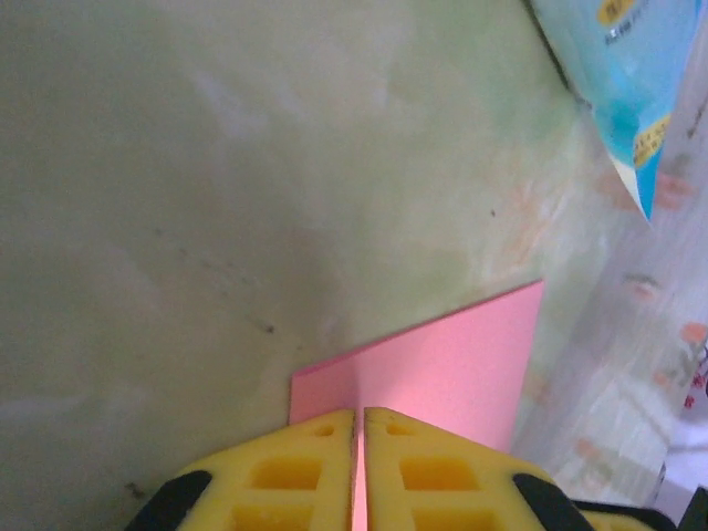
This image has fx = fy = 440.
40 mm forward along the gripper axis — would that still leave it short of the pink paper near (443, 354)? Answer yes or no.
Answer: No.
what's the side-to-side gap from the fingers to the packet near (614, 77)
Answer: 56 mm right.
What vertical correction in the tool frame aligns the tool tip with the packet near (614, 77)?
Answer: 62 mm up.
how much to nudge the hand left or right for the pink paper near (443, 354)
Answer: 21 mm right.
